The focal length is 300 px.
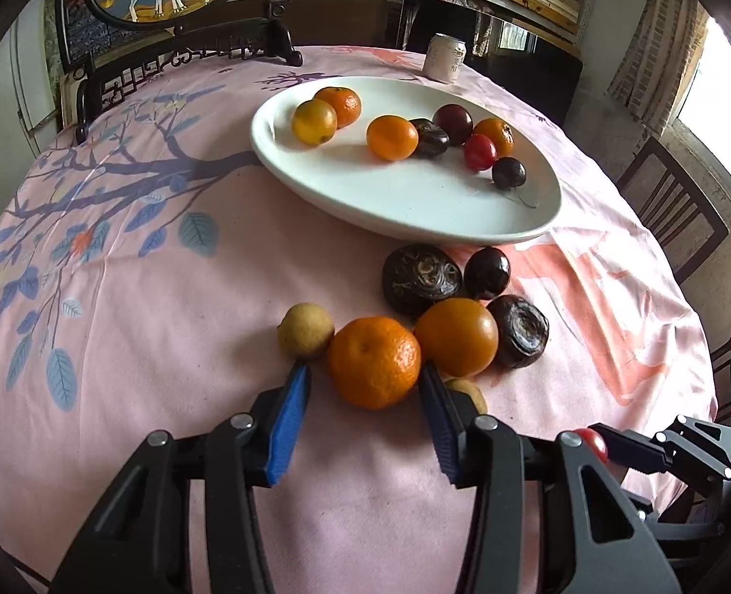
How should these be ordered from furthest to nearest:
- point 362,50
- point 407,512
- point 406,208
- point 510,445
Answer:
1. point 362,50
2. point 406,208
3. point 407,512
4. point 510,445

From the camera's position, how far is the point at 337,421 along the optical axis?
4.61 inches

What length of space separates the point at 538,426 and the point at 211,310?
0.180m

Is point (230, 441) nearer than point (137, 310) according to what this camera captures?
Yes

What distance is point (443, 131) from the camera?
0.213 metres

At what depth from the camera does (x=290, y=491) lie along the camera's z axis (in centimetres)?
9.8

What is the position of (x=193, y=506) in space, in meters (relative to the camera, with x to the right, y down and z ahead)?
(-0.072, 0.089, 0.085)

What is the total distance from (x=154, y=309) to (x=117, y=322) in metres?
0.027

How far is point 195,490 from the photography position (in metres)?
0.089

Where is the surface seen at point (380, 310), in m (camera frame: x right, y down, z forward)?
(0.008, 0.007, 0.148)

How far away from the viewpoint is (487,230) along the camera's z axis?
182mm

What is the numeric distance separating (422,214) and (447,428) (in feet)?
0.454

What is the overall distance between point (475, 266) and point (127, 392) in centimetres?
18.9

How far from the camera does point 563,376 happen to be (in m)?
0.141

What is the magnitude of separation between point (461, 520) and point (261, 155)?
215mm

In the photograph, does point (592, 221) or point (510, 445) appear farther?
point (592, 221)

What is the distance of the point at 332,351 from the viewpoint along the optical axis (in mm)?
115

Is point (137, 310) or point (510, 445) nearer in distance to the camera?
point (510, 445)

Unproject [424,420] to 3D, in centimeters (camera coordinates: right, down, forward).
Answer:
(2.6, 5.5, 12.2)

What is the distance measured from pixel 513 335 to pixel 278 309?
11.6 centimetres

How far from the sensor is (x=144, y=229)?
6.09 inches

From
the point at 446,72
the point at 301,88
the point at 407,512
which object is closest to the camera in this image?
the point at 407,512

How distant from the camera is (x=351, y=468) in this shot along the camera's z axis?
0.107 meters
